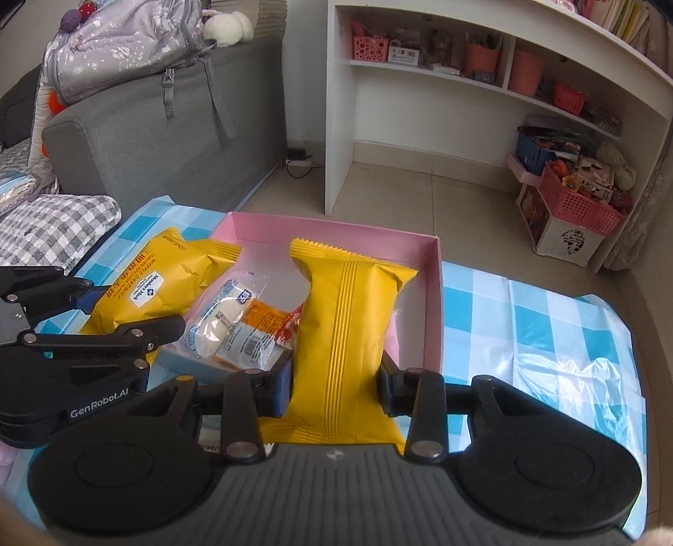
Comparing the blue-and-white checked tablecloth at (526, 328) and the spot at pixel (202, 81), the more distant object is the spot at pixel (202, 81).
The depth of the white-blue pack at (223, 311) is 0.30 m.
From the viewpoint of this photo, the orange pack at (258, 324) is 0.29 m away.
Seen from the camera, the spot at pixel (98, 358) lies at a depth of 0.11 m.
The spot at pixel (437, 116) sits 1.00 m from the camera.
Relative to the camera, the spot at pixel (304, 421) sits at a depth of 0.11 m.
